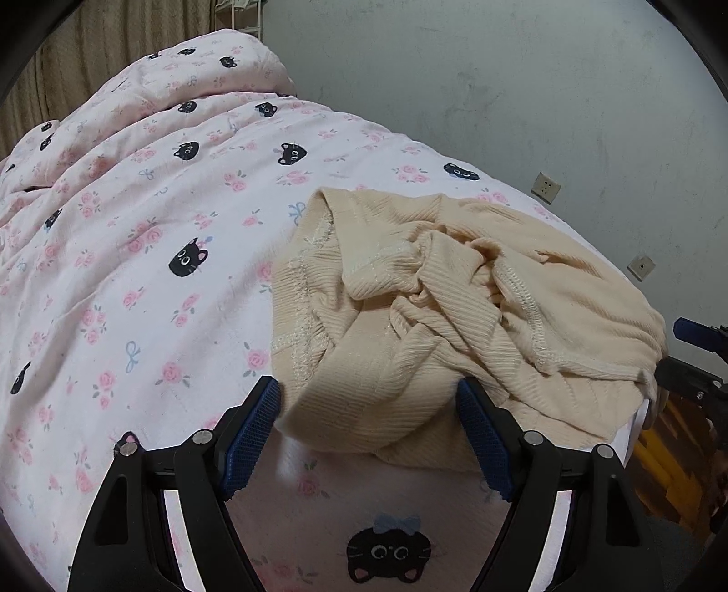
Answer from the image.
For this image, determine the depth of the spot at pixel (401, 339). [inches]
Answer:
That's 4.5 in.
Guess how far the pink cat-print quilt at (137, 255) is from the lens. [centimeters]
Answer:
Its depth is about 15.1 cm.
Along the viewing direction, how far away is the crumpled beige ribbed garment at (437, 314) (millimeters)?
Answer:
Roughly 113 mm from the viewpoint.
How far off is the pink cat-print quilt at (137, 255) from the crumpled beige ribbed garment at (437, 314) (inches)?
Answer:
About 8.1 in, straight-line.
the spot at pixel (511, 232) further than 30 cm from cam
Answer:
no
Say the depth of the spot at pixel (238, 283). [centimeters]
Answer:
Looks like 14.3 cm.
